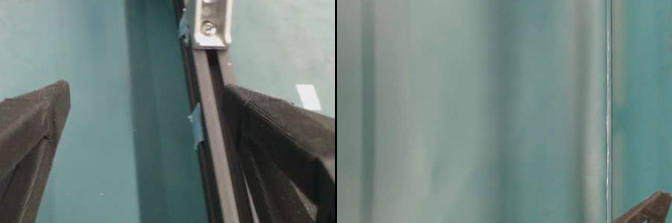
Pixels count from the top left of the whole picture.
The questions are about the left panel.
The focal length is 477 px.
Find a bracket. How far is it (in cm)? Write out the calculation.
Pixel: (212, 12)
Edges: (183, 9), (232, 12)
Apparent size = sqrt((232 - 183)^2 + (12 - 9)^2) = 49 px
Physical size: about 2.6 cm
Depth = focal length * physical size / apparent size = 477 * 2.6 / 49 = 25.3 cm
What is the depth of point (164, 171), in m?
0.24
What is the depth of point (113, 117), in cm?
25.4
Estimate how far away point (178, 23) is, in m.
0.27
